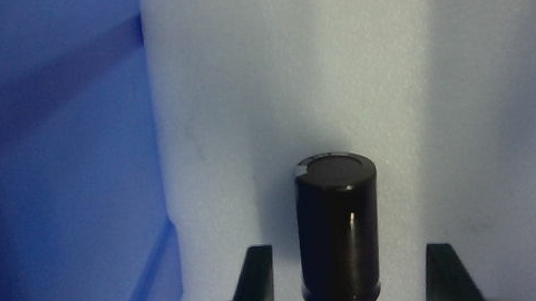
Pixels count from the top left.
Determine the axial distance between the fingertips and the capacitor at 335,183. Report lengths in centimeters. 2.8
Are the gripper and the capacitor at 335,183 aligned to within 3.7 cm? Yes.
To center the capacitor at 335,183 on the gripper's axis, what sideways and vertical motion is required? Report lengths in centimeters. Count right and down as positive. (-0.3, -2.0)
